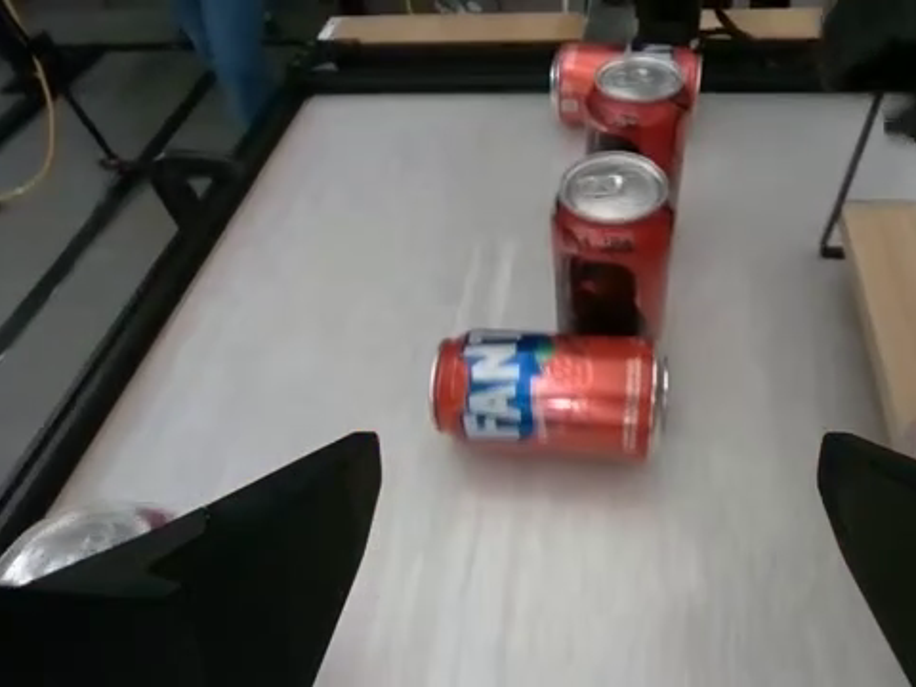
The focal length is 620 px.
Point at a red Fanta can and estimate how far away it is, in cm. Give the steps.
Pixel: (548, 397)
Opposite edges: (432, 378), (656, 400)
Size in pixels = sqrt((656 - 432)**2 + (400 - 378)**2) = 225 px
Physical size ~ 11.5 cm
Distance = focal length * physical size / size in pixels = 620 * 11.5 / 225 = 31.7 cm
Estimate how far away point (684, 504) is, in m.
0.333
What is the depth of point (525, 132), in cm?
55.5
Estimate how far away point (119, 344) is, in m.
0.414
